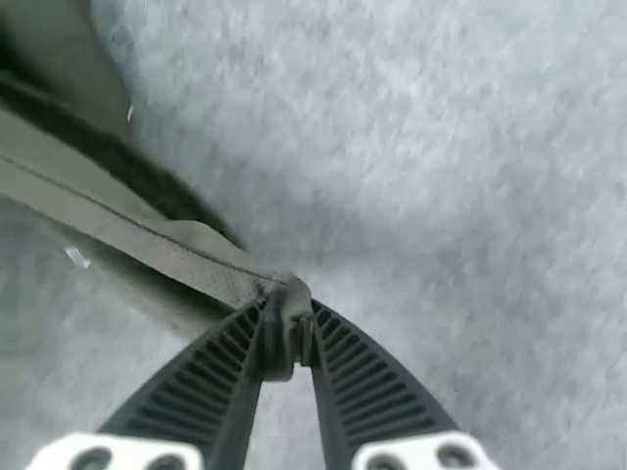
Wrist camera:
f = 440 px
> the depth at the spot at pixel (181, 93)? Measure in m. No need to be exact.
approximately 0.22 m
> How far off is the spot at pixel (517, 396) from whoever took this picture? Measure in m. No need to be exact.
approximately 0.27 m
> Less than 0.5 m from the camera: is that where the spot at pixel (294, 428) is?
yes
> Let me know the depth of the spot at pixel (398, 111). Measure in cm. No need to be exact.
approximately 24 cm
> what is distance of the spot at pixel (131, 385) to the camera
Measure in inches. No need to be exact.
approximately 9 in
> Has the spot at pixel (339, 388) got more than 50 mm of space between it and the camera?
yes
